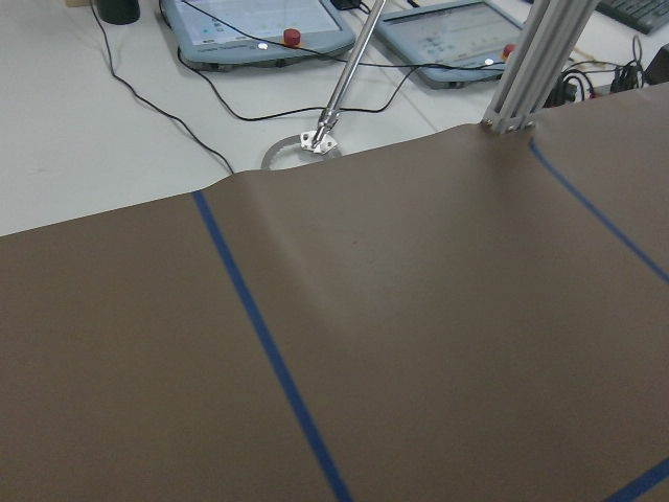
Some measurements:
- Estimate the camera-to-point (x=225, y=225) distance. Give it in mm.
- 459 millimetres
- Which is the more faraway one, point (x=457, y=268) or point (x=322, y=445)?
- point (x=457, y=268)
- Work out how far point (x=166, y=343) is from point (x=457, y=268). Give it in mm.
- 272 millimetres
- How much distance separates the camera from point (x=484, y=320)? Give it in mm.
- 437 millimetres
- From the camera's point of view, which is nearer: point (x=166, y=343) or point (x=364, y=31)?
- point (x=166, y=343)
